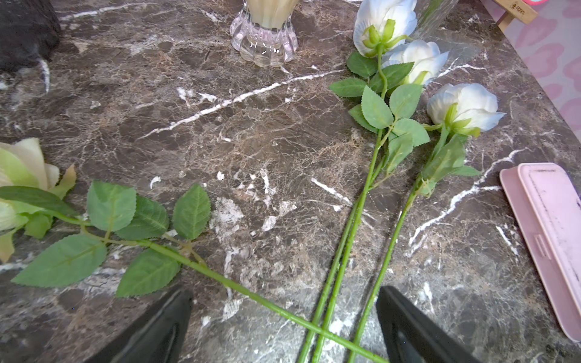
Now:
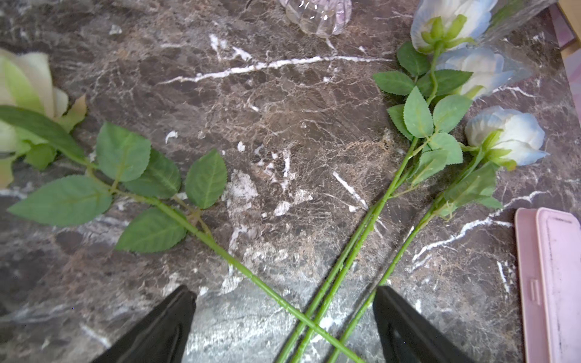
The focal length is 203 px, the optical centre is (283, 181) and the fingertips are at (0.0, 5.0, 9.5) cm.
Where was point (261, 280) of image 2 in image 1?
[262, 297]
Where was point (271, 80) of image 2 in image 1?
[238, 113]
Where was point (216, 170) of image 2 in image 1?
[199, 201]
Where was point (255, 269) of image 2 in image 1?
[254, 287]
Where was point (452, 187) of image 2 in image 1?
[427, 165]
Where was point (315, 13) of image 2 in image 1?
[265, 48]
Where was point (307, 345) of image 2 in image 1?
[321, 354]
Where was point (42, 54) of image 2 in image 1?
[33, 138]
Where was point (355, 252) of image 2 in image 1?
[348, 249]
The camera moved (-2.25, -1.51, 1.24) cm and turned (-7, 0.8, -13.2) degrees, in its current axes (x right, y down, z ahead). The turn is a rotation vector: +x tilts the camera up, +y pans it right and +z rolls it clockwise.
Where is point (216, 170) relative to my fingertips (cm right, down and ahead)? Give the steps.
In image 1: (199, 201)
Lens distortion: small
Without the rotation = (199, 201) rotated by (7, -0.8, 13.2) degrees = (196, 156)
Shift in x = 196 − 216 = -20 px
Pixels from centre = 196 − 283 = -87 px
Depth = (focal length × move right − pixels from centre × move ahead) ÷ shift = (203 × (-2.25) − (-87) × 1.24) ÷ (-20) = (-456.75 − (-107.88)) ÷ (-20) = -348.87 ÷ (-20) = 17.4 cm
Right of the camera = (x − centre x) × depth ÷ focal length = (216 − 283) × 17.4 ÷ 203 = -5.7 cm
Down from the camera = (y − centre y) × depth ÷ focal length = (170 − 181) × 17.4 ÷ 203 = -0.9 cm
From the fingertips = (right, down, depth) − fingertips = (-5.7, -0.9, 17.4) − (0.0, 5.0, 9.5) = (-5.7, -5.9, 7.9) cm
Between the fingers? no
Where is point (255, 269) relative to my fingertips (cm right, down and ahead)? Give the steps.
In image 1: (254, 287)
Lens distortion: small
Without the rotation = (254, 287) rotated by (7, -0.8, 13.2) degrees = (233, 249)
Shift in x = 233 − 255 = -22 px
Pixels from centre = 233 − 283 = -50 px
Depth = (focal length × move right − pixels from centre × move ahead) ÷ shift = (203 × (-2.25) − (-50) × 1.24) ÷ (-22) = (-456.75 − (-62)) ÷ (-22) = -394.75 ÷ (-22) = 17.9 cm
Right of the camera ≈ -2.5 cm
Down from the camera ≈ 7.3 cm
From the fingertips = (right, down, depth) − fingertips = (-2.5, 7.3, 17.9) − (0.0, 5.0, 9.5) = (-2.5, 2.3, 8.4) cm
Between the fingers? no
